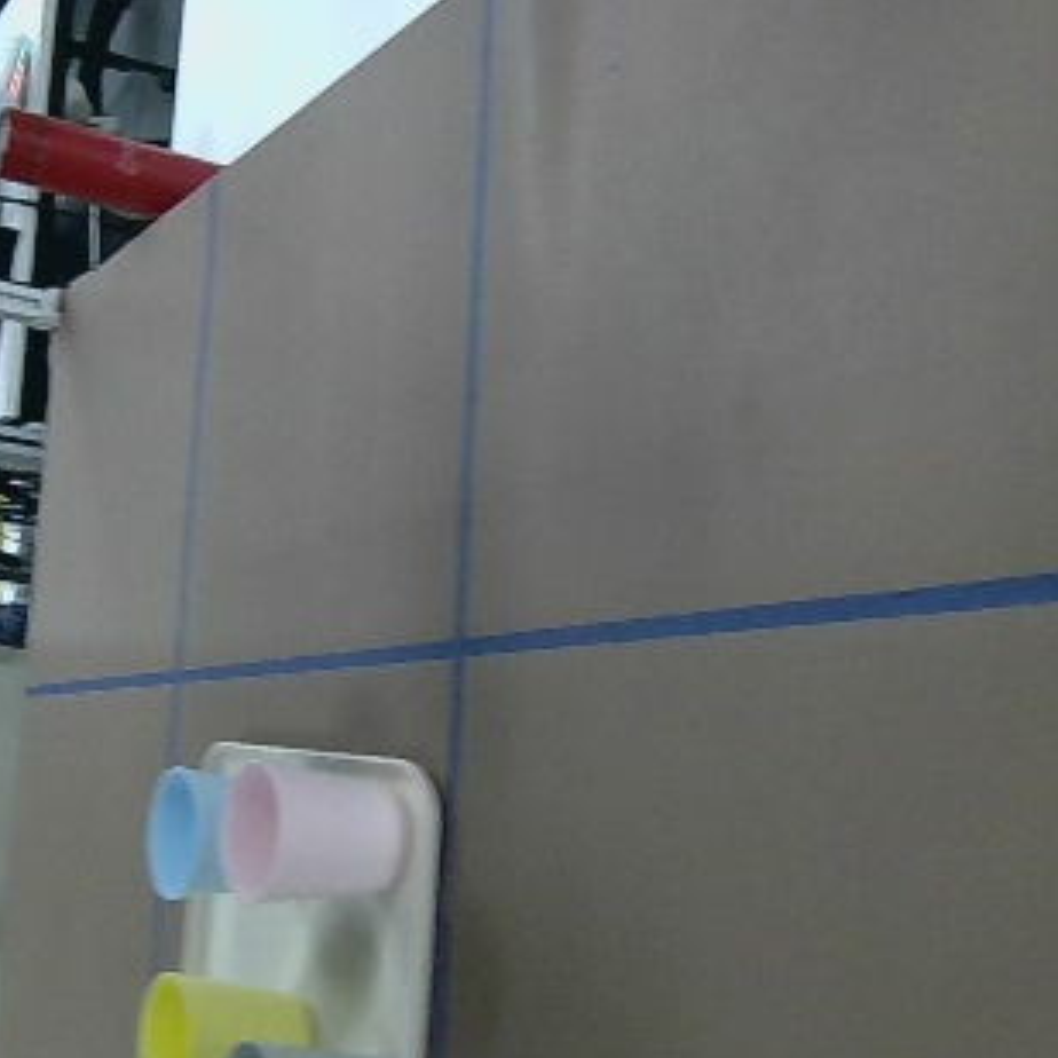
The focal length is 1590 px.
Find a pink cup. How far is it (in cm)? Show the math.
Position in the image: (307, 836)
Opposite edges: (224, 831), (407, 831)
Span in pixels = 407 - 224 = 183 px
Actual span: about 10.3 cm
Depth = focal length * actual span / span in pixels = 1590 * 10.3 / 183 = 89.5 cm
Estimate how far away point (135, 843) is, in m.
1.223
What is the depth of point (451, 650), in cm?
85.1
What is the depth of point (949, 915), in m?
0.540
